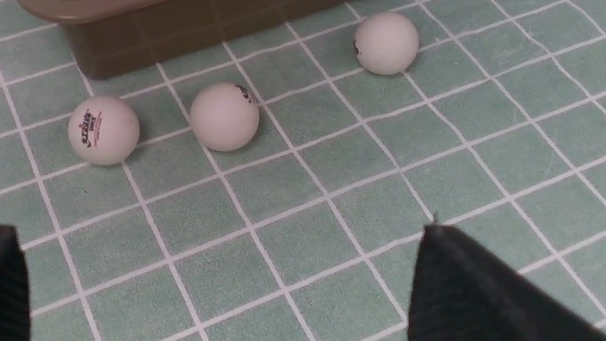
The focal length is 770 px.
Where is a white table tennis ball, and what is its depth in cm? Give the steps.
Pixel: (225, 117)
Edge pixels: (193, 132), (255, 101)
Size in the image = √((255 − 193)² + (132 − 101)²) = 69 px
True size ≈ 3.9 cm
Depth = focal length × true size / size in the image = 770 × 3.9 / 69 = 43.5 cm
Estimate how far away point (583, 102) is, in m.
0.490
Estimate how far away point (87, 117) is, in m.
0.420
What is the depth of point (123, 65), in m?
0.482
